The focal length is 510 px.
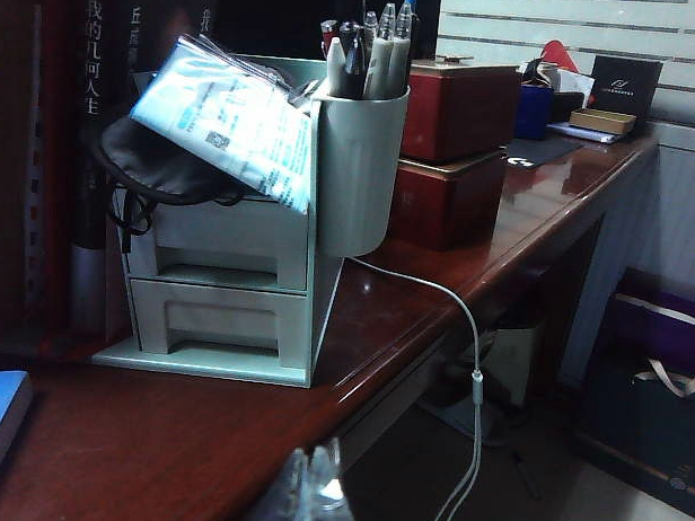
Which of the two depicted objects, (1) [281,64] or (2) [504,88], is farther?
(2) [504,88]

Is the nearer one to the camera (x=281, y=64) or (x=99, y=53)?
(x=99, y=53)

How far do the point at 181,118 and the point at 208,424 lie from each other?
0.587 ft

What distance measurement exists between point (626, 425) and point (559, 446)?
190 mm

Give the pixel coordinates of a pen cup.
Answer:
[362,165]

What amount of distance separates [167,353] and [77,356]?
60 millimetres

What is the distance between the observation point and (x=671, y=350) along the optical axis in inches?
44.56

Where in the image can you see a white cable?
(477, 389)

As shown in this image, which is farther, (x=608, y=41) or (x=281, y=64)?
(x=608, y=41)

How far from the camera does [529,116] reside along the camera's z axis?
1058mm

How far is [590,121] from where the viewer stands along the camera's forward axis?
43.19 inches

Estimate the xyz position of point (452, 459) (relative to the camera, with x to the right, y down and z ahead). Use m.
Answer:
(0.268, 0.506, 1.301)

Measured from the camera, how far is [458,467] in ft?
4.20

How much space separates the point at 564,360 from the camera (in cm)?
142.9

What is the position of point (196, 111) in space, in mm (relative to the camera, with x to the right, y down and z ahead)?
(-81, -80, 277)

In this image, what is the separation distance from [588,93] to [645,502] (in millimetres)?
940

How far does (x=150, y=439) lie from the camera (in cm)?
30.1

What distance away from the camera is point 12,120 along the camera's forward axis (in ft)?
0.99

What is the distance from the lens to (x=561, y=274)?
1.32m
